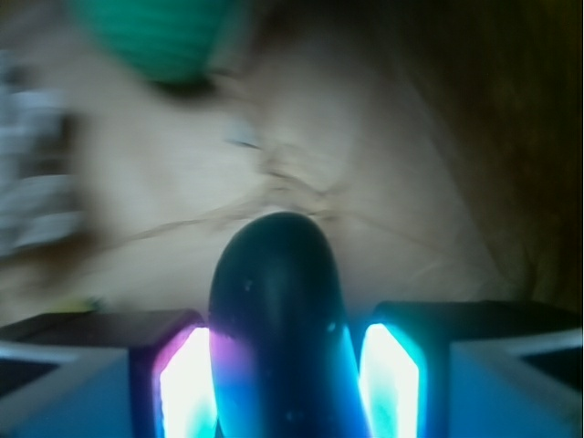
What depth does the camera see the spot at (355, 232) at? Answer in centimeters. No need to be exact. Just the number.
11
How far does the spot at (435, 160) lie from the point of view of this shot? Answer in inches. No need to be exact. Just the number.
4
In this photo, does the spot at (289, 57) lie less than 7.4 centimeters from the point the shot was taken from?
no
